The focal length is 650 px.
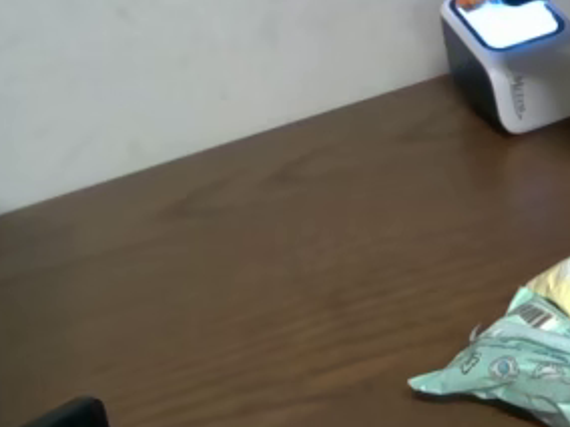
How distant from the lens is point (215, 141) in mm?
605

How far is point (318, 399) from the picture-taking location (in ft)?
1.051

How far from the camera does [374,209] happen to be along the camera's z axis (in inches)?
17.60

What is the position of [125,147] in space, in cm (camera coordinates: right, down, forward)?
(-13.2, -5.7, 59.4)

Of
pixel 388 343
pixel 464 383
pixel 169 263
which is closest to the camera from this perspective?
pixel 464 383

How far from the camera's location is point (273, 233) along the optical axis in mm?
458

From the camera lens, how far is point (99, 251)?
1.650ft

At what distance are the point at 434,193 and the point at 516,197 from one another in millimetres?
58

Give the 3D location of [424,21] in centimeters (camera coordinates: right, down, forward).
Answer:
(12.7, -17.6, 58.0)

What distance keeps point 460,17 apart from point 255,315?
28.7cm

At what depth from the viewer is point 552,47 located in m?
0.450

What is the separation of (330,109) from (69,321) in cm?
29.2

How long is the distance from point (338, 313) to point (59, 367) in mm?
162

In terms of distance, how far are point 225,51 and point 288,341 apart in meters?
0.298

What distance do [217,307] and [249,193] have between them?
131mm

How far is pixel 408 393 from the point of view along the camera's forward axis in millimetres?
306

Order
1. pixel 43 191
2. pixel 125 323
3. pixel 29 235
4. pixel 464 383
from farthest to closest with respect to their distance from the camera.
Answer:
pixel 43 191 > pixel 29 235 > pixel 125 323 > pixel 464 383

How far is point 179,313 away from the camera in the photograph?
0.411 meters

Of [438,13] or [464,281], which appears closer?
[464,281]

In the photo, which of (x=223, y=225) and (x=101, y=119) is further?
(x=101, y=119)

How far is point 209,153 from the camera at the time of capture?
59.5 cm

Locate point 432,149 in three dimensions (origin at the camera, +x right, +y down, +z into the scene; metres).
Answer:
(0.115, -0.050, 0.495)

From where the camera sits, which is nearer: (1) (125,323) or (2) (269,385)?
(2) (269,385)
